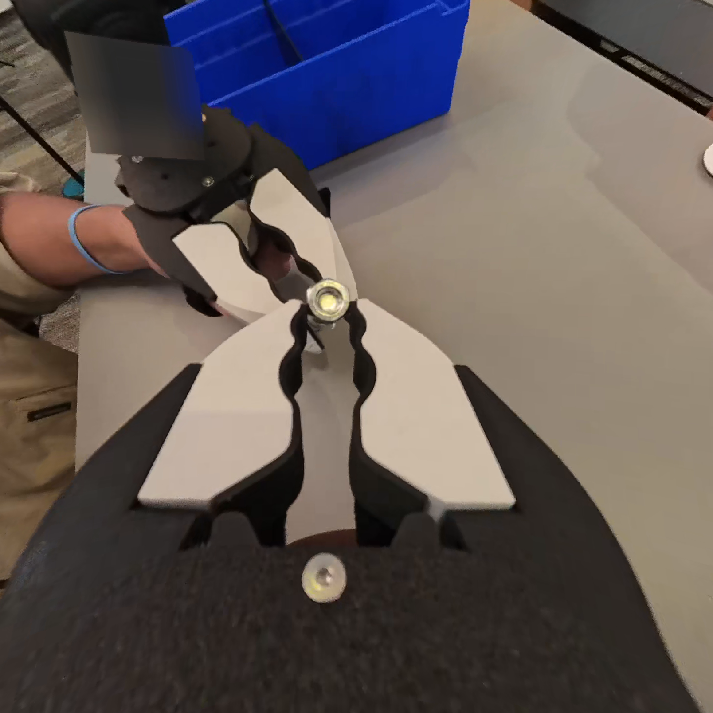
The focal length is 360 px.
[request] is the surface at (2, 77) more distant from the lens than the surface at (66, 503)
Yes or no?
[reply] Yes
[request] I need to know: is the surface at (373, 96) nearer the camera than the surface at (622, 421) is? Yes or no?
[reply] No
[request] I need to know if the surface at (519, 346) is closer than 13 centimeters to the camera. Yes or no?
[reply] No
[request] Depth of the surface at (686, 442) from the viewer? I need it in centimeters. Just the number.
[reply] 22.1
